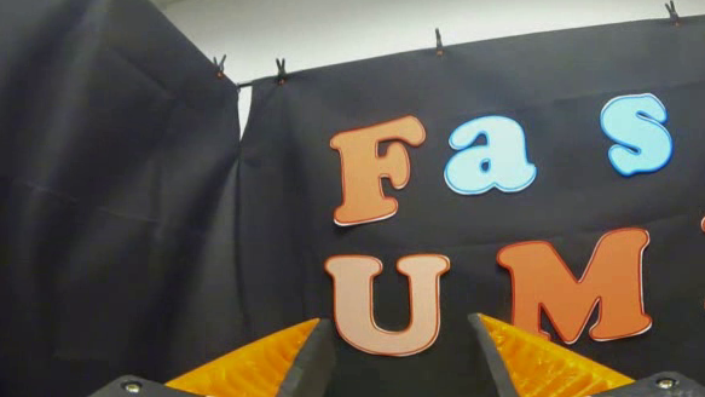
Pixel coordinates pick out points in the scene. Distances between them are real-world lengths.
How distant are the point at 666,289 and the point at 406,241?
26.93 inches

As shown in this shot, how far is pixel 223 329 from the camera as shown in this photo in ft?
3.180

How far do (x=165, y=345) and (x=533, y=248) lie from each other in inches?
36.16

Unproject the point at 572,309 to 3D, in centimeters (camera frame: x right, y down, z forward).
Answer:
(49.2, 32.0, 76.9)

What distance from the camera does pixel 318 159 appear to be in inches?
45.17

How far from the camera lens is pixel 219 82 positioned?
4.134 feet

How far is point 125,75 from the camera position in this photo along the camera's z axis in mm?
858

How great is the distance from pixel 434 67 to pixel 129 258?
1.033 meters

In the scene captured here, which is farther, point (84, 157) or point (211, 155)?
point (211, 155)

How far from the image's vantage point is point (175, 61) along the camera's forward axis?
3.477 ft

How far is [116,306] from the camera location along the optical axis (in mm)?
716

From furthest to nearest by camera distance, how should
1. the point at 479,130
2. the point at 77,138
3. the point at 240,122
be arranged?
the point at 240,122
the point at 479,130
the point at 77,138

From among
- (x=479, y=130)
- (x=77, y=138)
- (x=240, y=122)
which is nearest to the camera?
(x=77, y=138)

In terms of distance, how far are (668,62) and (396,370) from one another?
125.5cm

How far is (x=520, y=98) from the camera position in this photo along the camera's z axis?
963 millimetres

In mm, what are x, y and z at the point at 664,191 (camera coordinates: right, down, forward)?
(768, 26, 741)

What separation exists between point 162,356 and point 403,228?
72.2 cm

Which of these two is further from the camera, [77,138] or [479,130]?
[479,130]

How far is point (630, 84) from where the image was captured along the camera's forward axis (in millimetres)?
838

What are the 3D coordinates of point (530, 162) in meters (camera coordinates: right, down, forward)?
(0.447, -0.090, 0.901)

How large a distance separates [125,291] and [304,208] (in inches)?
22.77

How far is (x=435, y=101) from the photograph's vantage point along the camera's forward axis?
105.5cm
